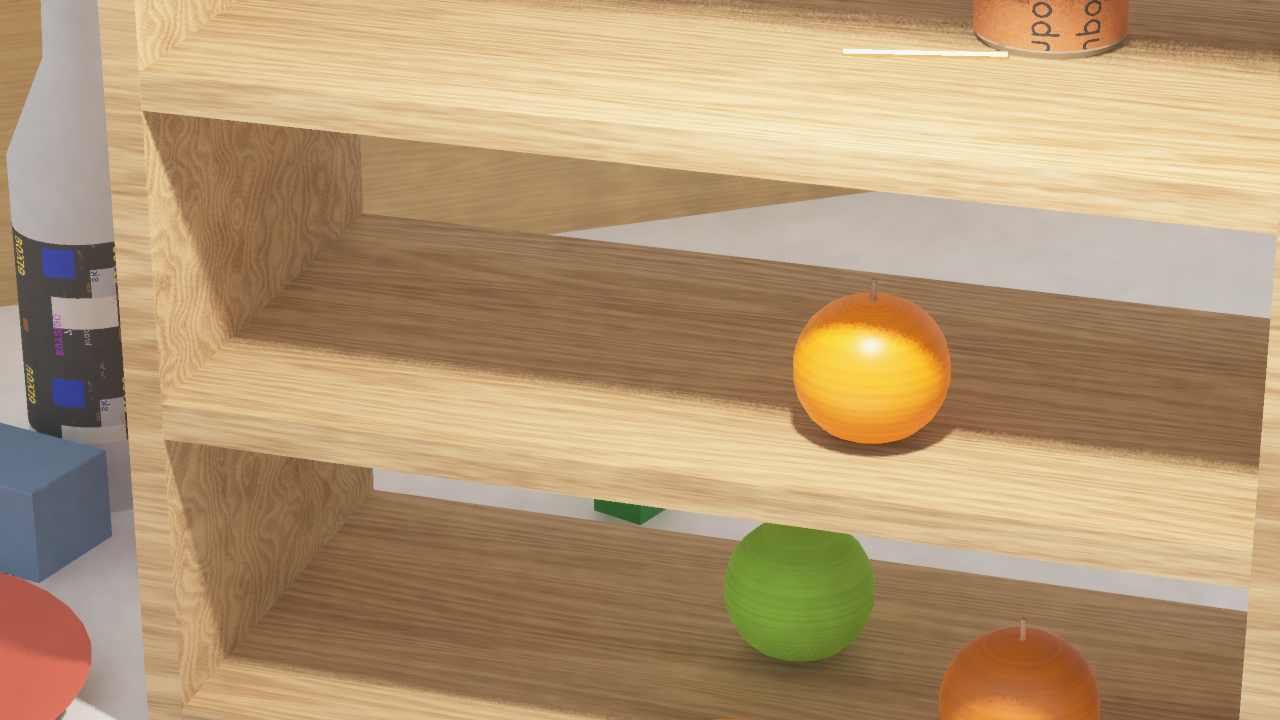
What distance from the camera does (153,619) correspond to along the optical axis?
1543 millimetres

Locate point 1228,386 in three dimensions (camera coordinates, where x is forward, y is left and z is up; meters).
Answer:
(1.511, -0.259, -0.012)

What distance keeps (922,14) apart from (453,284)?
0.27m

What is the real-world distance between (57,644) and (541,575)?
9.31 inches

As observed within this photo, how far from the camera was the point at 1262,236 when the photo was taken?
6.963 ft

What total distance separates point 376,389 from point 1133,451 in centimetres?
33.1

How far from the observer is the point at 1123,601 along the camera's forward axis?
5.418ft

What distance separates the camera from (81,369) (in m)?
1.75

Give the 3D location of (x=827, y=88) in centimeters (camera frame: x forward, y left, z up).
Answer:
(141.4, -7.7, 11.2)

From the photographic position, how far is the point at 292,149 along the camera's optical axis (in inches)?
63.20

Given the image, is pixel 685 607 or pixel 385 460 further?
pixel 685 607

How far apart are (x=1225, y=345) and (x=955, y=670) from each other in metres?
0.20

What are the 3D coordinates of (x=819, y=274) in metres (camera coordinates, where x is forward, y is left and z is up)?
(1.629, -0.085, 0.041)

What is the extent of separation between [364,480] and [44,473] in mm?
162

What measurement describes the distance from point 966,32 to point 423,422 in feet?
0.94

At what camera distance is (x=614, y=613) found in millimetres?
1642

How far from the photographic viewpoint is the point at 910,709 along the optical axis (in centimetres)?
155.7

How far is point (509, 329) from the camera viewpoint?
5.152 feet

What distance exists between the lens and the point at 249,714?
1.55 meters

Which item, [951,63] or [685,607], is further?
[685,607]
